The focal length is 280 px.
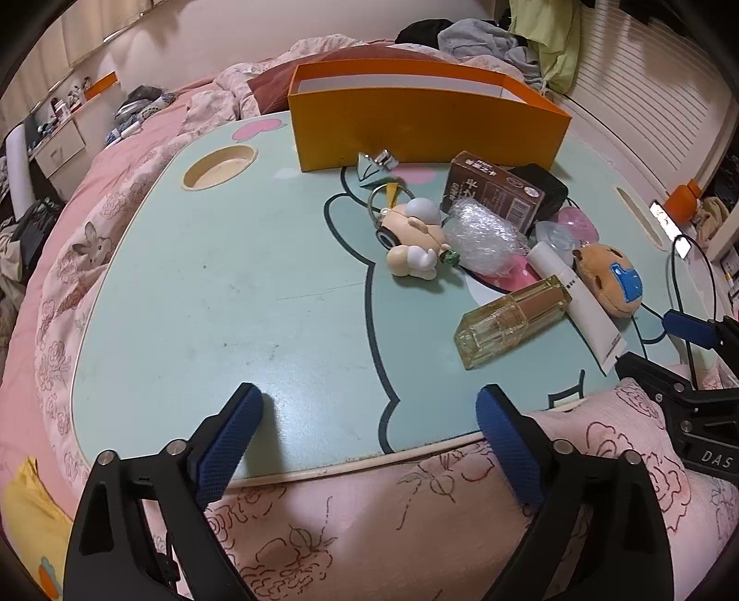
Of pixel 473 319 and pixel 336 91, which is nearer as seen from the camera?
pixel 473 319

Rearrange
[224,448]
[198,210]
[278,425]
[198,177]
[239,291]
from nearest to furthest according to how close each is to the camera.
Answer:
[224,448] < [278,425] < [239,291] < [198,210] < [198,177]

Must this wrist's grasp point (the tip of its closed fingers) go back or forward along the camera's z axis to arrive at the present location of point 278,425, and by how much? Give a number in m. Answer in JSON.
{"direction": "back", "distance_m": 0.021}

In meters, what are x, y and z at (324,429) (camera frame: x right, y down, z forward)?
(-0.018, 0.049, 0.109)

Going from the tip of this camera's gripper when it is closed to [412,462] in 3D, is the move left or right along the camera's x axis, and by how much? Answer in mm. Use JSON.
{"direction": "right", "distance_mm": 18}

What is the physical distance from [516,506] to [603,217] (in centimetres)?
25.4

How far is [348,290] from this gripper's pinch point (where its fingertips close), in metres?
0.05

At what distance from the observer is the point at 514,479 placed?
7.0 cm

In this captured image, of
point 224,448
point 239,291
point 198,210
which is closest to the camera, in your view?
point 224,448

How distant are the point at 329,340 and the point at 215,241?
0.11 metres

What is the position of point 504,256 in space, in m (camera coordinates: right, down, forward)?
(0.066, -0.026, 0.124)

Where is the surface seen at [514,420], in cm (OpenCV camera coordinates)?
(4.9, 3.7, 8.1)

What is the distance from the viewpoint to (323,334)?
0.429ft

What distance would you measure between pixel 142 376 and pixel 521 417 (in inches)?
7.09

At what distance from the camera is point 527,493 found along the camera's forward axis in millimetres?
61

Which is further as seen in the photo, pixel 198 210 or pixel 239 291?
pixel 198 210

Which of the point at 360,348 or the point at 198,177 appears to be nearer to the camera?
the point at 360,348

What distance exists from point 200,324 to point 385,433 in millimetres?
109

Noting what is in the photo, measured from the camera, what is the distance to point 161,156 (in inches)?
11.75

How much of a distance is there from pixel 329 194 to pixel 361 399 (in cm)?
13.7

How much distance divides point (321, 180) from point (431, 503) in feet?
0.68

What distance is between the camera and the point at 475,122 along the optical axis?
0.17m

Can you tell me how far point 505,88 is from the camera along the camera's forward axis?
22.8cm

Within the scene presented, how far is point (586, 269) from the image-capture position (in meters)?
0.13

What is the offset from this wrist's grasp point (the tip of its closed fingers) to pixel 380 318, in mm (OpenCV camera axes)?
(6, -31, 4)

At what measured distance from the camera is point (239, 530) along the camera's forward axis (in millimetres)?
81

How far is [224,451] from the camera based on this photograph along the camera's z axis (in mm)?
75
